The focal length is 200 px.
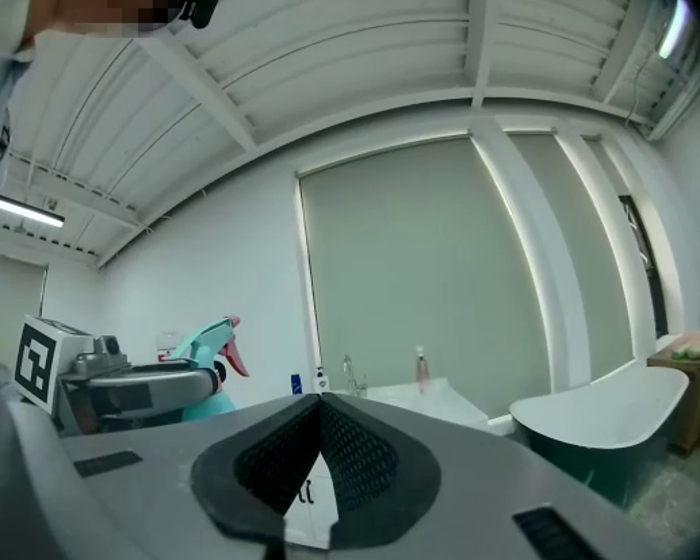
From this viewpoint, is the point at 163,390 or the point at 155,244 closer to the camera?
the point at 163,390

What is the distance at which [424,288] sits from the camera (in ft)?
4.36

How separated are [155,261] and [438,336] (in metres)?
2.96

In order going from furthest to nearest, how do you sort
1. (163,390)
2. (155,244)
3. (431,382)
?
(155,244)
(431,382)
(163,390)

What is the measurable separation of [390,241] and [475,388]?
113.3 cm

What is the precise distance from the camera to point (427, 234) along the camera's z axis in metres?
1.41

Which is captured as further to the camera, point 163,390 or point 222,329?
point 222,329

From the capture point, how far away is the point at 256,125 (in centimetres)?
142.1

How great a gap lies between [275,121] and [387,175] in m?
1.05

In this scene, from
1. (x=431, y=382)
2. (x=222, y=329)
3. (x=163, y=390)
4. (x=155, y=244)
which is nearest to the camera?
(x=163, y=390)

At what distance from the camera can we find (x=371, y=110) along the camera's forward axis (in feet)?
4.49

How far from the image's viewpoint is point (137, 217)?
5.866ft

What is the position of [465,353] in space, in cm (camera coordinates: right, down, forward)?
(74.1, 45.6, 119.3)

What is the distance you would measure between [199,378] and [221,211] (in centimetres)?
199.5

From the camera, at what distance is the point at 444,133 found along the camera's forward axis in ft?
4.93

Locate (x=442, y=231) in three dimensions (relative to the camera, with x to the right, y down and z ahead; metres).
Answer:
(0.646, -0.337, 1.390)

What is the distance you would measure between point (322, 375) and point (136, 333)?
2515 millimetres

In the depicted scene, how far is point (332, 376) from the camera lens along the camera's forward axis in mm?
1305

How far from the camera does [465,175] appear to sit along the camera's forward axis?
145.0 centimetres

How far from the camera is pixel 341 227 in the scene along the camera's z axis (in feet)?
5.02

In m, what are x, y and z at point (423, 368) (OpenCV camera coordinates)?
(0.394, 0.460, 1.010)

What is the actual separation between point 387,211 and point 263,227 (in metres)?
0.96

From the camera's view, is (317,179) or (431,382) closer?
(431,382)
